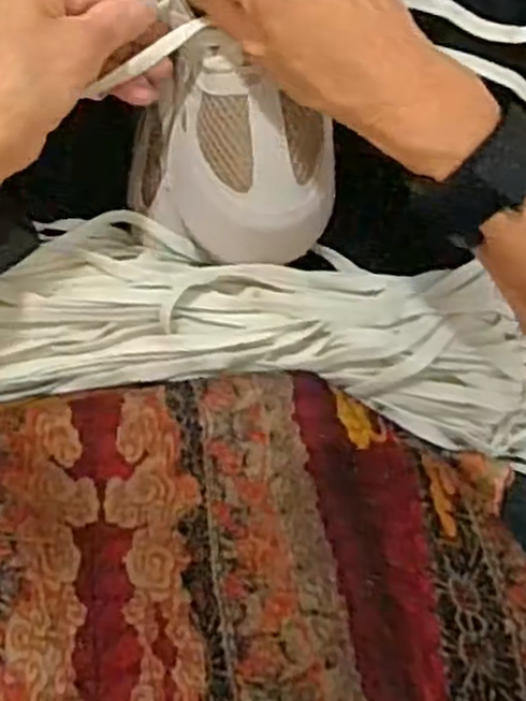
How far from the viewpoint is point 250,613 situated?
11.35 inches

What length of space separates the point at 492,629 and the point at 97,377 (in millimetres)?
195

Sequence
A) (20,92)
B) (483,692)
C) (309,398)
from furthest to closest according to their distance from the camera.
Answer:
(309,398) → (20,92) → (483,692)

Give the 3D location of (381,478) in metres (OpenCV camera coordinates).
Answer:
(0.042, 0.045, 0.331)

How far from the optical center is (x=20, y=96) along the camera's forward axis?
31.1 centimetres

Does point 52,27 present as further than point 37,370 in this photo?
No

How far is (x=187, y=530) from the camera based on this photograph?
0.302 meters

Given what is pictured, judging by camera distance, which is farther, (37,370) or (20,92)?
(37,370)

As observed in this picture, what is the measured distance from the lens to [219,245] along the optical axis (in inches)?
16.14

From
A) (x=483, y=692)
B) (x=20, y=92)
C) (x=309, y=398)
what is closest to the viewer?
(x=483, y=692)

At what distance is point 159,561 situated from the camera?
289 millimetres

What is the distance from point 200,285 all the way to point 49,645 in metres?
0.196

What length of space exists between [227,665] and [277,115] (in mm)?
223

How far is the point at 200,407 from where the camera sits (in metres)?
0.364

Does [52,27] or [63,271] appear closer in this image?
[52,27]

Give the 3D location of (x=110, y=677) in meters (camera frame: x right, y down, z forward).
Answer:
(-0.043, 0.088, 0.251)

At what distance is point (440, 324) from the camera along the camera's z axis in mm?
412

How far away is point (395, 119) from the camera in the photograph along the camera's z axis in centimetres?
32.2

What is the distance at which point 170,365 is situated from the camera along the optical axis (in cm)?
39.7

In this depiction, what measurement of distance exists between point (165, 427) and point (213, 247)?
103 mm

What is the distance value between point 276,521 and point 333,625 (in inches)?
2.16

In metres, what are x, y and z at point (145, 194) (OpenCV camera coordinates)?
(-0.062, -0.081, 0.437)

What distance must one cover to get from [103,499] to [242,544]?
0.052 meters
